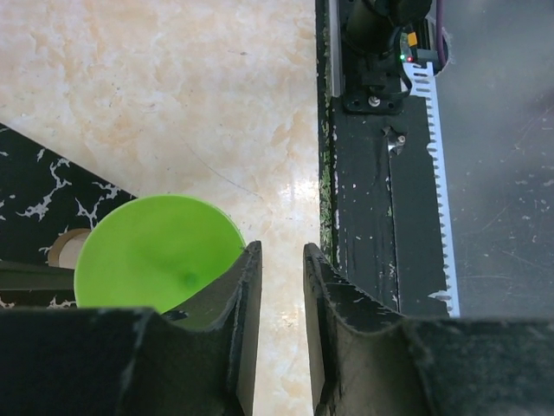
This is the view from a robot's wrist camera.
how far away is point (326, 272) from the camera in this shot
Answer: around 4 inches
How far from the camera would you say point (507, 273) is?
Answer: around 14 inches
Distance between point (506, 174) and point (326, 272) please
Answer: around 15 inches
